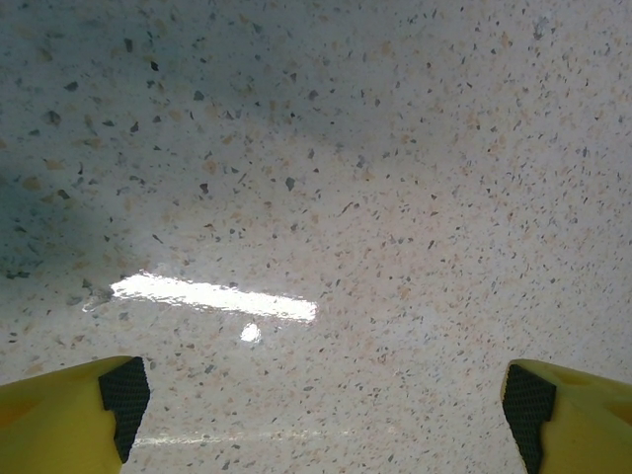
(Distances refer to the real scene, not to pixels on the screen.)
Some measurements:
distance from pixel [488, 407] to pixel [453, 214]?
15.0 centimetres
How far is pixel [14, 303] from me, looking through this camera?
10.6 centimetres
I want to know how far pixel [344, 39] is from the camera.
11.7 centimetres
Determine whether pixel [573, 413] or pixel [453, 214] is closer to the camera.
pixel [573, 413]
At what distance from the camera does pixel [488, 407] appear?
24.2 centimetres
depth of pixel [123, 188]
10.7 centimetres
Compute the depth of pixel [244, 257] in camera coordinates.
13.0 centimetres
